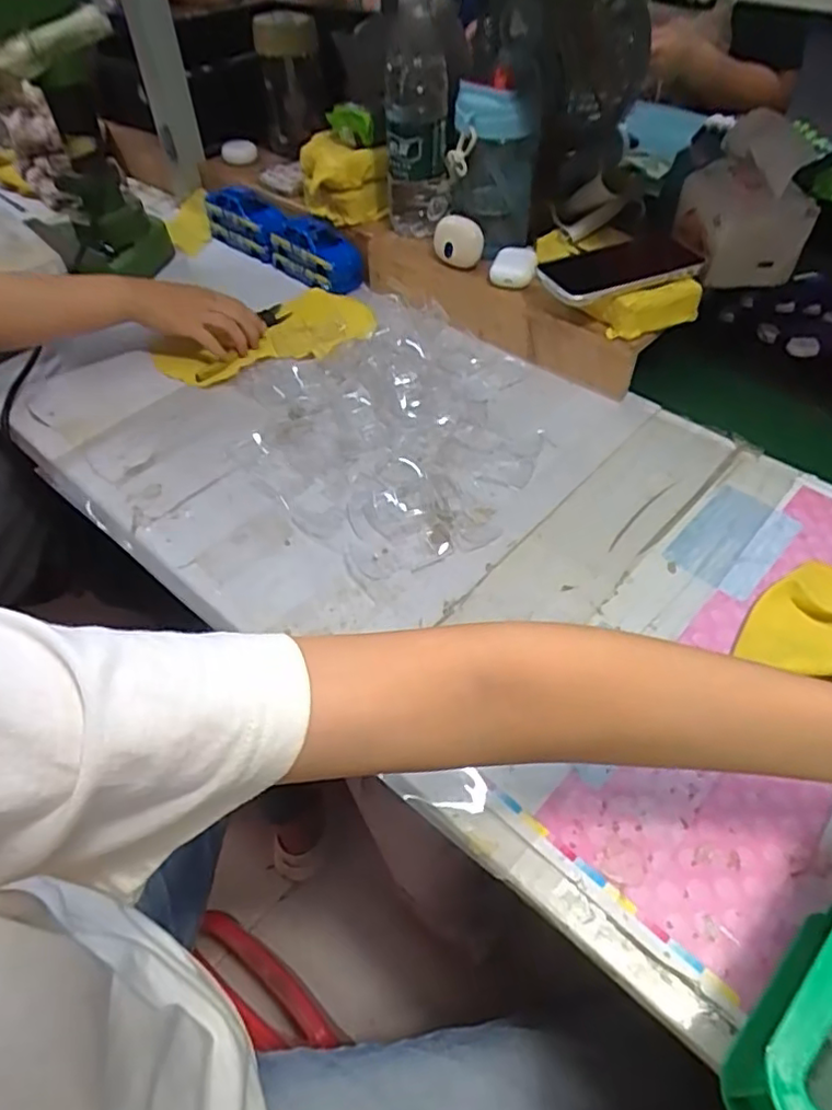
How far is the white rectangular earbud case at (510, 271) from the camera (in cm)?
68.5
